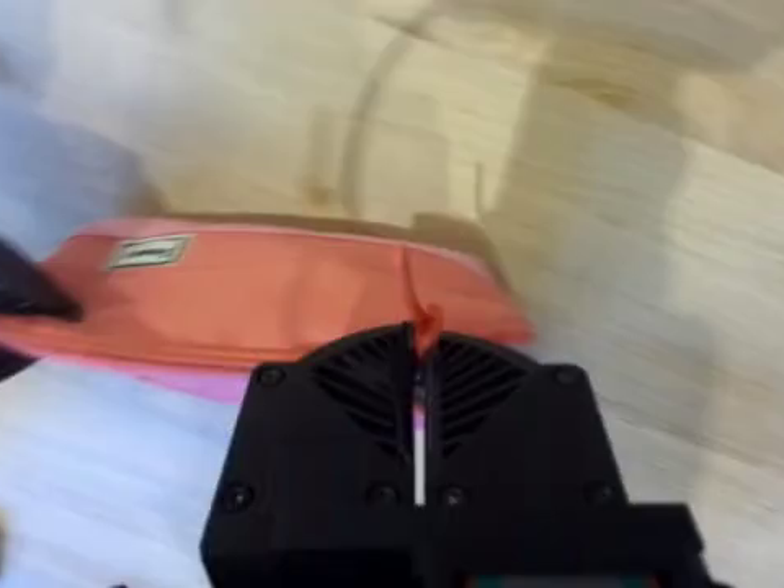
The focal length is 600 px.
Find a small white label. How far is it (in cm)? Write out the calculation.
Position in the image: (157, 250)
Opposite edges: (113, 255), (183, 249)
Size in the image = √((183 - 113)² + (255 - 249)²) = 70 px
Physical size ≈ 3.3 cm
Distance = focal length · physical size / size in the image = 600 · 3.3 / 70 = 28.3 cm
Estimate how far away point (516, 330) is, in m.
0.230
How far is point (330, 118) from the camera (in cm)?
27.6
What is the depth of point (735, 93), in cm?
25.1
